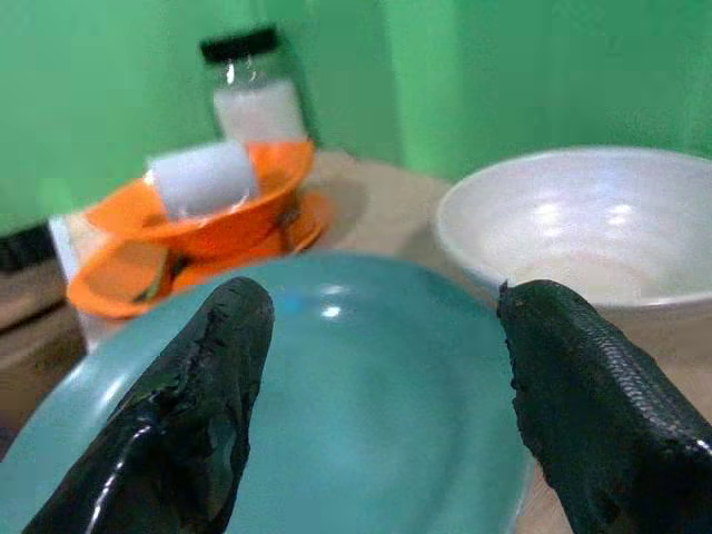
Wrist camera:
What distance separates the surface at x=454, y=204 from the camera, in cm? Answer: Its depth is about 26.2 centimetres.
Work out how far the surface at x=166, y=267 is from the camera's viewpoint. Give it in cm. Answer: Looks like 35.9 centimetres.
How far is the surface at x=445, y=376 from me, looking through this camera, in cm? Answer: It's roughly 20.2 centimetres from the lens.
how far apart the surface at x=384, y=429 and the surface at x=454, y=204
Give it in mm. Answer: Looks like 133 millimetres.
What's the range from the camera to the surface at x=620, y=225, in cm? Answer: 25.9 centimetres.
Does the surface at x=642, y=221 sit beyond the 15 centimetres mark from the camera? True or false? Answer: true
